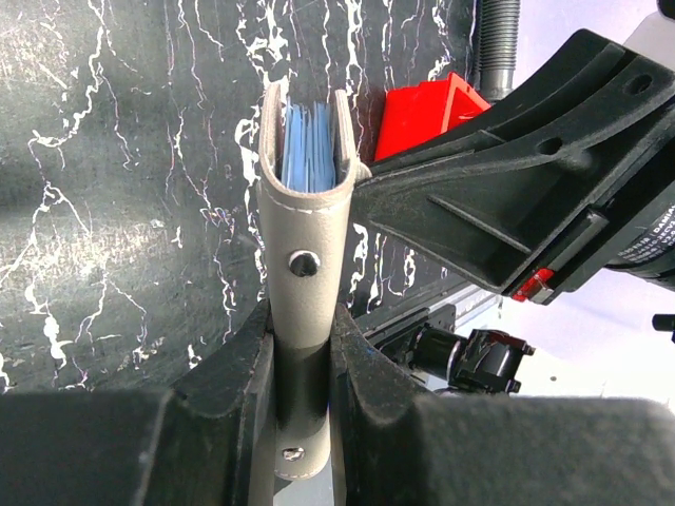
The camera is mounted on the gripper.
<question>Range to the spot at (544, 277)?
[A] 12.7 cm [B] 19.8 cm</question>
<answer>[B] 19.8 cm</answer>
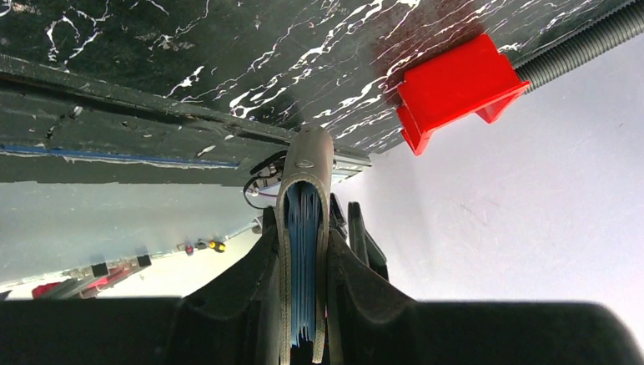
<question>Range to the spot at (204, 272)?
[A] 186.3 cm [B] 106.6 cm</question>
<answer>[B] 106.6 cm</answer>
